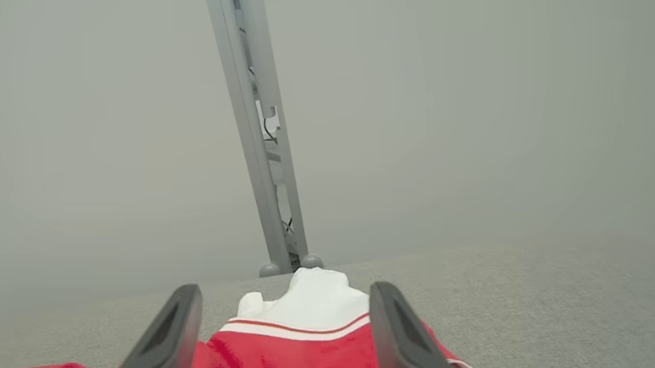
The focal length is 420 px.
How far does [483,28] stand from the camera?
2.130 feet

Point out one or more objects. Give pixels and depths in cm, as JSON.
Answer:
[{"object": "grey post", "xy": [248, 117], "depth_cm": 66.2}]

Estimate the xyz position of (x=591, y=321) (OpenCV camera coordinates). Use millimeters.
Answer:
(185, 96, 298)

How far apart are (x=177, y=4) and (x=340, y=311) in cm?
50.1

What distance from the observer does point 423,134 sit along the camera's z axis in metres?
0.687

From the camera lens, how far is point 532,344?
0.912 ft

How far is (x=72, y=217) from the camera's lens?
0.667 m

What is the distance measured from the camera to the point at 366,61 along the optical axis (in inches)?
25.71

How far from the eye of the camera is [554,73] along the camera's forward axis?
2.201 ft

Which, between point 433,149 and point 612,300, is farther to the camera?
point 433,149

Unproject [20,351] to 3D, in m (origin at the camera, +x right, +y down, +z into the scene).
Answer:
(-0.290, 0.155, 0.342)

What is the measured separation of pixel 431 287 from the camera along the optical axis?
14.49 inches

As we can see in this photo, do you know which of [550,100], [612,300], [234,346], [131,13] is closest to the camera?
[234,346]

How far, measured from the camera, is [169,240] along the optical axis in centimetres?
69.6

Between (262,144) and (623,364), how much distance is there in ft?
1.767

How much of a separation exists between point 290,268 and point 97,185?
1.169 feet

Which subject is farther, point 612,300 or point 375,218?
point 375,218

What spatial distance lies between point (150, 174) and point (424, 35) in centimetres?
46.0
